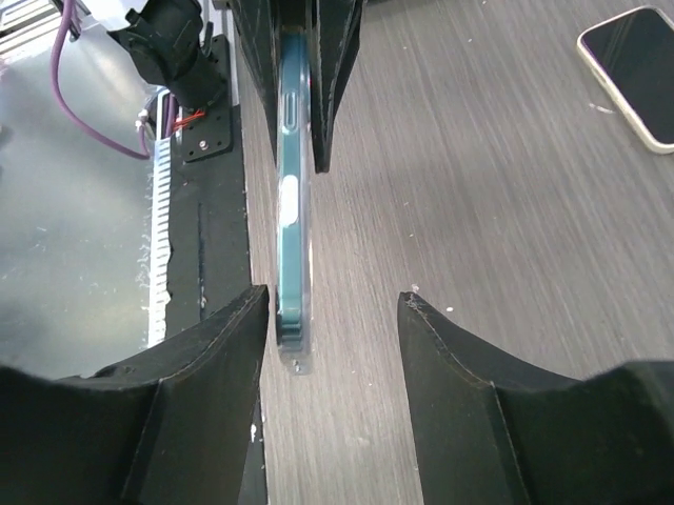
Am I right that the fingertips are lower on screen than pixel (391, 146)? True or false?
true
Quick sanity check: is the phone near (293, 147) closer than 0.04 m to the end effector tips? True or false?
false
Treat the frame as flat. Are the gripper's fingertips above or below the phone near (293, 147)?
below
